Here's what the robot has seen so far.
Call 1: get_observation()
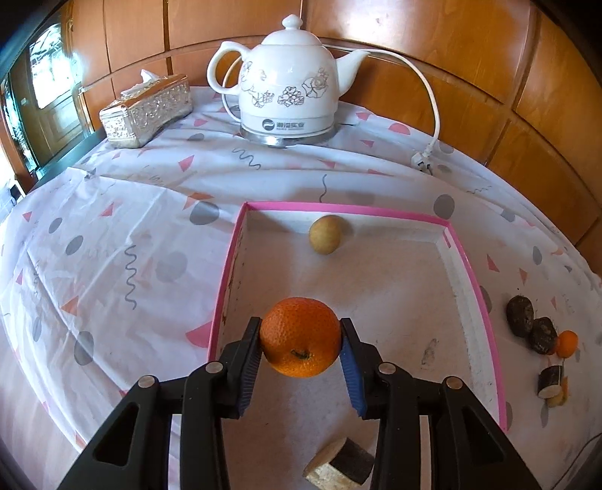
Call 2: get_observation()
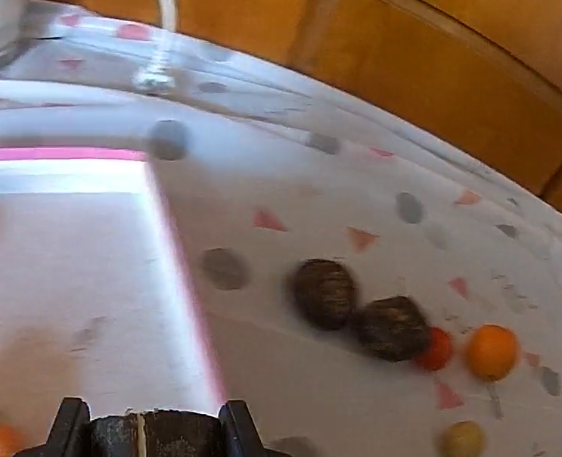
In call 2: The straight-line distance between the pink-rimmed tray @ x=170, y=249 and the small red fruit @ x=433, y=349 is 18 cm.
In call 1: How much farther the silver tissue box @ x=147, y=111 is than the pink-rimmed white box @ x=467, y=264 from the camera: 12 cm.
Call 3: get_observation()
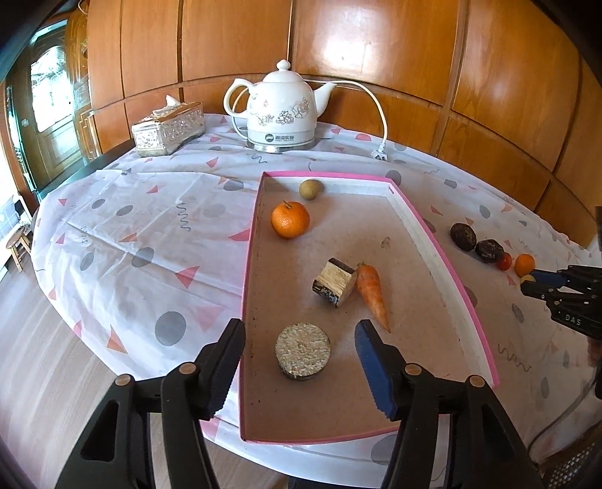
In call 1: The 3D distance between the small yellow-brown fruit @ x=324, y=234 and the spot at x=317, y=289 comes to 4 cm.
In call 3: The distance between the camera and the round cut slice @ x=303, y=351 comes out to 14 cm.
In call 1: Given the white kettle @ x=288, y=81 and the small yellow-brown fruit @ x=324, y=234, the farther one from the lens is the white kettle.
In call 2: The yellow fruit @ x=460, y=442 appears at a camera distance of 24 cm.
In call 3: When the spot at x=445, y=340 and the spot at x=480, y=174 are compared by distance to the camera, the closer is the spot at x=445, y=340.
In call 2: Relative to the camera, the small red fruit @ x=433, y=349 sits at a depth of 28 cm.
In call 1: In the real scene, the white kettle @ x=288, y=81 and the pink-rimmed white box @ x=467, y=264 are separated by 28 cm, point to point.
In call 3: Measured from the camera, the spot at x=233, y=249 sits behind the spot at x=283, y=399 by 10 cm.
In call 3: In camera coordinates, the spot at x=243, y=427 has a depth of 10 cm.
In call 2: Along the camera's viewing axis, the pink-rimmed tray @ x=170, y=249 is 22 cm out.
